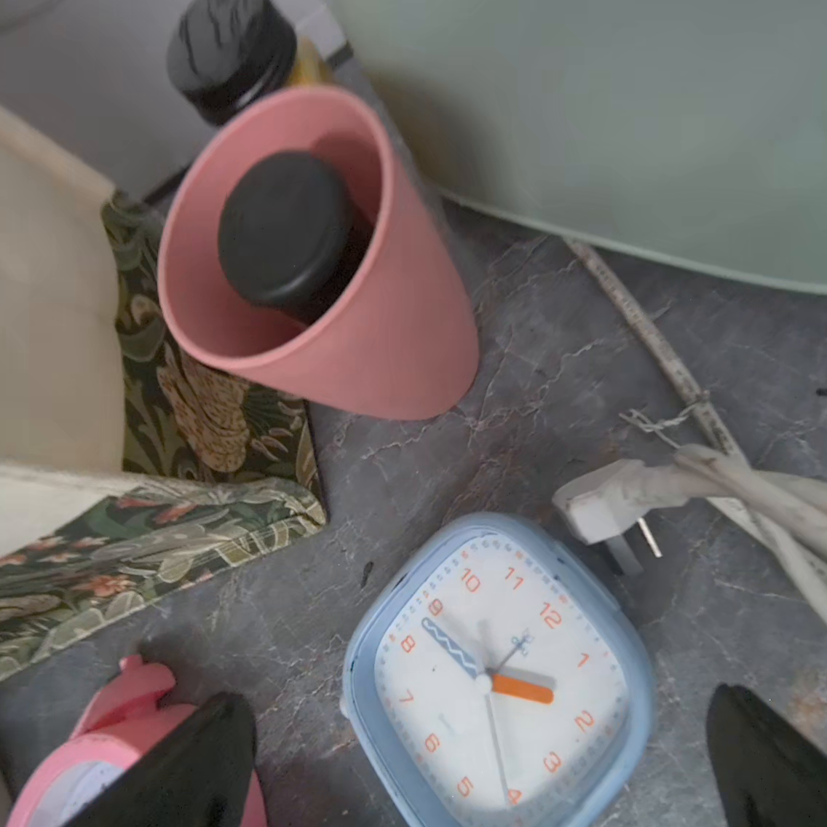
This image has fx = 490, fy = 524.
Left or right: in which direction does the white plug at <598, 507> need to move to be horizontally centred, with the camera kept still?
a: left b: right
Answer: a
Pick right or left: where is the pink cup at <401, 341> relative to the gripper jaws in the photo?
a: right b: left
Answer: b
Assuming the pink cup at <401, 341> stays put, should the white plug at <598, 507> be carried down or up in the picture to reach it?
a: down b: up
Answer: b
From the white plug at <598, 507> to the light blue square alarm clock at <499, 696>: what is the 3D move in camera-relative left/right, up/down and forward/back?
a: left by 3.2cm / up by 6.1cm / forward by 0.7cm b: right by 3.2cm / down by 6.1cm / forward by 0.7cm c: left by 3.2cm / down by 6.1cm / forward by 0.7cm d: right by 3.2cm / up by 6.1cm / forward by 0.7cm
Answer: c
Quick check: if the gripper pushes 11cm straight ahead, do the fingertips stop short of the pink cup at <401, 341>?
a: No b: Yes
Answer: a
